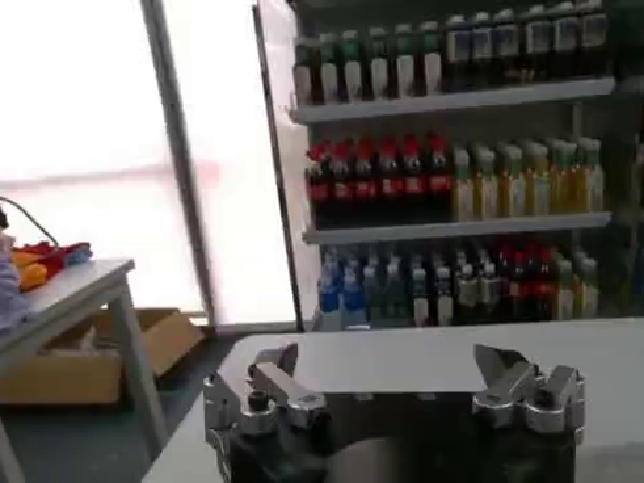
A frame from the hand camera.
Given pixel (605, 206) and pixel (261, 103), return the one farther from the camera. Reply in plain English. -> I'd go with pixel (261, 103).
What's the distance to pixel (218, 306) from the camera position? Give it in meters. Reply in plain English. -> 2.2m.
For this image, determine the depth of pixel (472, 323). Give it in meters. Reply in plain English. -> Around 1.3m.
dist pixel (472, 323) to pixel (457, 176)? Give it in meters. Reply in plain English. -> That's roughly 0.5m.
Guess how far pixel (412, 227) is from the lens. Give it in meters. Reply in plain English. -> Close to 1.2m.
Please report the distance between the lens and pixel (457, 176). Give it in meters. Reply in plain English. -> Depth: 1.2m.
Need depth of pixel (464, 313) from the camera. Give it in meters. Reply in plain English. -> Roughly 1.3m.
